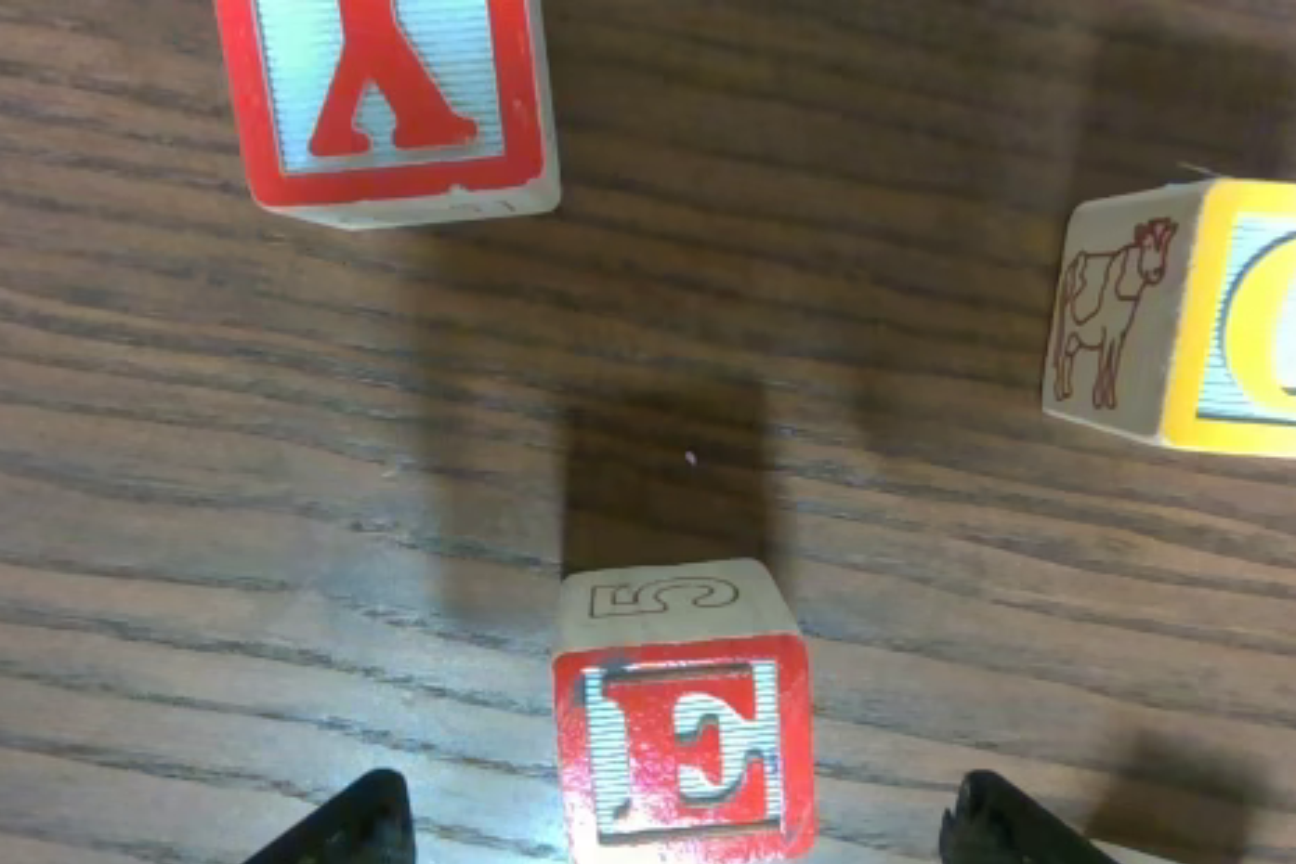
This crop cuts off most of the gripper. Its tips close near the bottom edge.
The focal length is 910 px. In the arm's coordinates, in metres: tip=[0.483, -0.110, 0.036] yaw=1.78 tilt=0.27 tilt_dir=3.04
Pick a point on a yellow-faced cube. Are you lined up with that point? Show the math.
Yellow-faced cube: at (1250, 288)
Going straight down, the gripper lands at: (653, 766)
Error right in the image ≈ 0.066 m
Error up in the image ≈ 0.056 m
Image right, in the arm's axes = (cos(yaw), sin(yaw)) = (cos(1.78), sin(1.78)) = (-0.208, 0.978)
Image up, in the arm's axes = (-sin(yaw), cos(yaw)) = (-0.978, -0.208)
Move = error right × image right + error up × image up = 0.066 × (-0.208, 0.978) + 0.056 × (-0.978, -0.208) = (-0.068, 0.053) m
Goal = tip + move = (0.483, -0.110) + (-0.068, 0.053) = (0.415, -0.057) m
Distance to move = √((-0.068)² + 0.053²) = 0.086 m
Lined up (within 0.02 m)? 0.086 ≥ 0.02, so no
